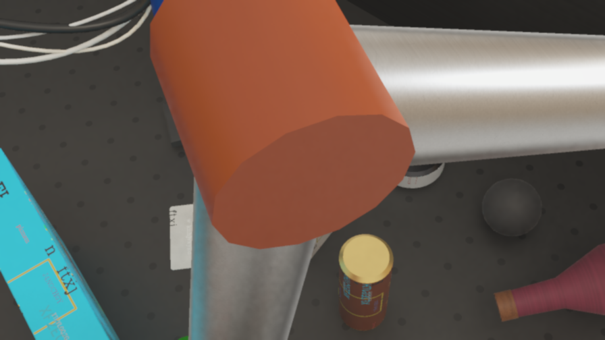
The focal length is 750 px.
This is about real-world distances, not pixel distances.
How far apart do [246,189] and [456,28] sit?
30.34 inches

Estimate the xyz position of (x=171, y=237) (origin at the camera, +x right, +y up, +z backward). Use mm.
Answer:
(-157, -81, -903)

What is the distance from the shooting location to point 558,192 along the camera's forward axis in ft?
3.007

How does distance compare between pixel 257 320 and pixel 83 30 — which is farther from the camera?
pixel 83 30

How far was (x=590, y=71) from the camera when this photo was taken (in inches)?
14.80

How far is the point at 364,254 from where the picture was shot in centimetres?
73.3

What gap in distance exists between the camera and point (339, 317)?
2.759 ft

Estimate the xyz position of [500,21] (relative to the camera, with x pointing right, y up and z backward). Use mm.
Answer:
(242, 181, -922)

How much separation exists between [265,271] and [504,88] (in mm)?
141

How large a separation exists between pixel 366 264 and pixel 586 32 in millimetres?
372

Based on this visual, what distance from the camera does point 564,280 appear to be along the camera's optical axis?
761mm

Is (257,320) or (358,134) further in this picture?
(257,320)

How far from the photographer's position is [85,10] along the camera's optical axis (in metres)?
1.116

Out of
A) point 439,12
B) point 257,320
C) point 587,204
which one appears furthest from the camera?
point 439,12

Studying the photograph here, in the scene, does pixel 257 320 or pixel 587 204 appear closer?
pixel 257 320

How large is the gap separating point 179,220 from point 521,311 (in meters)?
0.409

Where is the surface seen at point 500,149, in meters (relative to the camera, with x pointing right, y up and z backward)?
(0.094, 0.010, -0.360)

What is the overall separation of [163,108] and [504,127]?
70.6cm

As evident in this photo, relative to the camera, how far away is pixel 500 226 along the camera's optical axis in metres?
0.851

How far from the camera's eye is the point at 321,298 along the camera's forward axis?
85.4cm

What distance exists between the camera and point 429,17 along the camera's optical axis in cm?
100.7

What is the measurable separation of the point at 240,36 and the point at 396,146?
0.235 ft

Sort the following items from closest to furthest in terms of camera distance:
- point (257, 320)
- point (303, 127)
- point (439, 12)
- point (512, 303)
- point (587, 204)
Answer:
point (303, 127) → point (257, 320) → point (512, 303) → point (587, 204) → point (439, 12)
